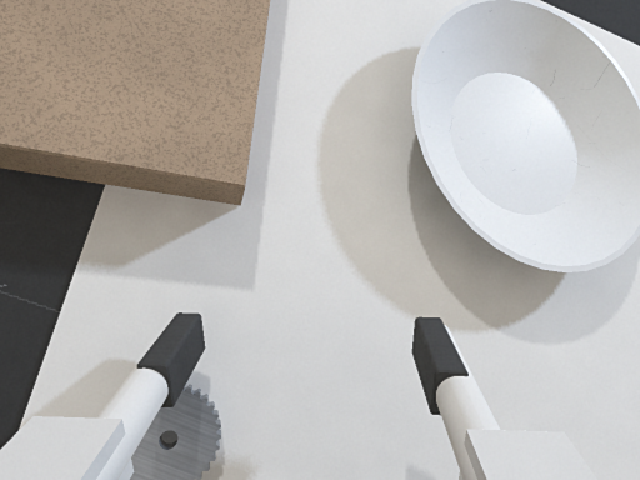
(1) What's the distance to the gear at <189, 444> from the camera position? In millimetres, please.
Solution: Estimated at 140 millimetres.
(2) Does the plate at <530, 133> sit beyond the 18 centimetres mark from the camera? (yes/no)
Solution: Yes
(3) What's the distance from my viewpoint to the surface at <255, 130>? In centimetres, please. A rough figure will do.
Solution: Looks like 18 centimetres.
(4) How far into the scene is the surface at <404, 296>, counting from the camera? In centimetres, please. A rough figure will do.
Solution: About 18 centimetres.
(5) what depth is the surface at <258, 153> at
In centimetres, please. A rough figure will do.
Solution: The surface at <258, 153> sits about 18 centimetres away.
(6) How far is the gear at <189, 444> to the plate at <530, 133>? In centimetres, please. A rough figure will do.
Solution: Approximately 23 centimetres.
